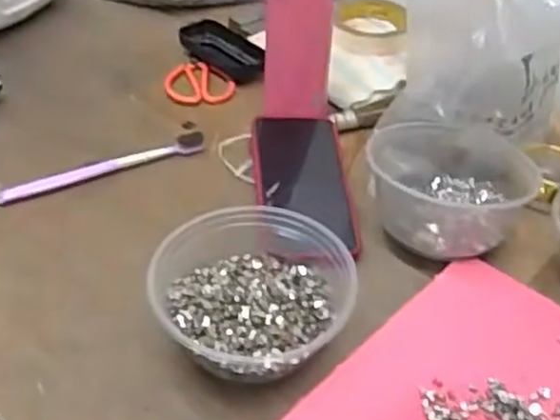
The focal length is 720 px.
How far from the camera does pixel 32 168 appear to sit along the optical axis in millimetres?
639

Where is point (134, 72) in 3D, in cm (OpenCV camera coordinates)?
(-15.3, -14.4, 75.9)

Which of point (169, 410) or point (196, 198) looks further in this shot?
point (196, 198)

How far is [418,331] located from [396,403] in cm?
6.3

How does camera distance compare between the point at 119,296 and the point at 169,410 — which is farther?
the point at 119,296

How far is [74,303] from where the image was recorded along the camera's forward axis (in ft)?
1.718

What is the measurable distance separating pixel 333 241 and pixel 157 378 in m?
0.149

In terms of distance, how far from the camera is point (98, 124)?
2.265 feet

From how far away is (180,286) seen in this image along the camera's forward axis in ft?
1.630

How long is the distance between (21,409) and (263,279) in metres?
0.175

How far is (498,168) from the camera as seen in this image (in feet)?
1.979

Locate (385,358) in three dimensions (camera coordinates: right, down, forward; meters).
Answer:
(0.070, 0.099, 0.482)

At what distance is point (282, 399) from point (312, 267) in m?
0.097

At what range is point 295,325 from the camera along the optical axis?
47.6 cm

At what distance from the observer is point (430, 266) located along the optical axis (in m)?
0.567

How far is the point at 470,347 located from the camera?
0.493m

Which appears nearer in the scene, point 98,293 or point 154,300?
point 154,300

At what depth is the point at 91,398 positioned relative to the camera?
0.467 m

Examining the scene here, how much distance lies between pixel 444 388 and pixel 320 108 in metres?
0.320

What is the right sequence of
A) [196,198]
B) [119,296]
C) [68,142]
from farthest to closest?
[68,142] → [196,198] → [119,296]

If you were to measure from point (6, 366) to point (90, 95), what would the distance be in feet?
1.073

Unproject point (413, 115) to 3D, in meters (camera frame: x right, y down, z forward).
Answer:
(0.116, -0.082, 0.621)

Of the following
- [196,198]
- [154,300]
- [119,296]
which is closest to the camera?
[154,300]
